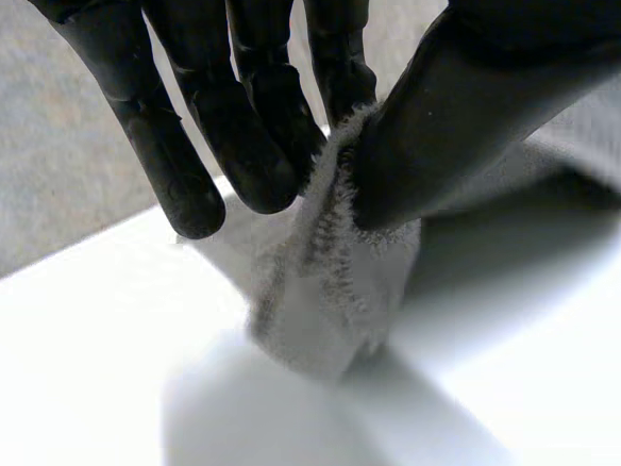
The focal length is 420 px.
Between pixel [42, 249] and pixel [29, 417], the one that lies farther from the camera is pixel [42, 249].
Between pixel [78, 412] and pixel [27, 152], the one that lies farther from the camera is pixel [27, 152].
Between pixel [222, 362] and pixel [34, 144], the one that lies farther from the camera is pixel [34, 144].
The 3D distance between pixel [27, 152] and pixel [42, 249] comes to 0.116m.
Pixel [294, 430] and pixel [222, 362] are 0.065m apart.
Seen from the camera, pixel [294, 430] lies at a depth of 0.212m.
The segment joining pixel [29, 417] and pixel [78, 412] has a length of 0.035m.
